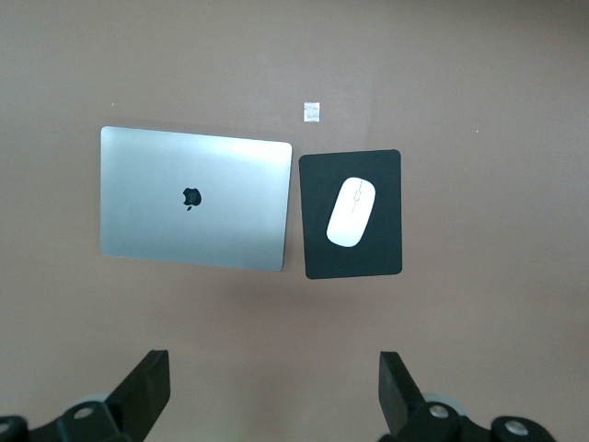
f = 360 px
Judge whether the spot at pixel (527, 87) lies more than 900 mm away from the camera. Reply YES or NO.

NO

Judge whether the spot at pixel (404, 66) lies more than 860 mm away from the camera. Reply YES or NO.

NO

Judge whether the spot at pixel (488, 171) lies more than 1000 mm away from the camera. Reply YES or NO.

NO

Judge whether the spot at pixel (460, 223) lies more than 800 mm away from the camera. Reply YES or NO.

NO

